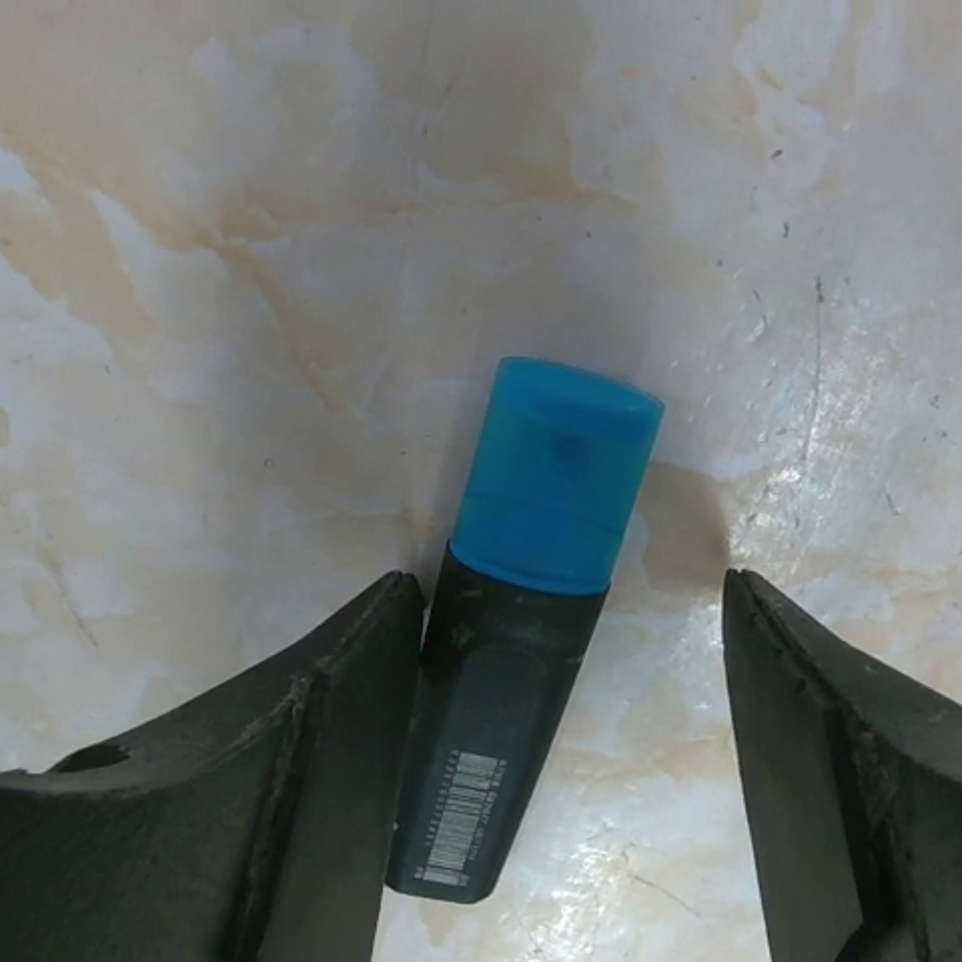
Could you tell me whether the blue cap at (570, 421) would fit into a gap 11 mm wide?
Nope
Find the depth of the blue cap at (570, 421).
0.127 m
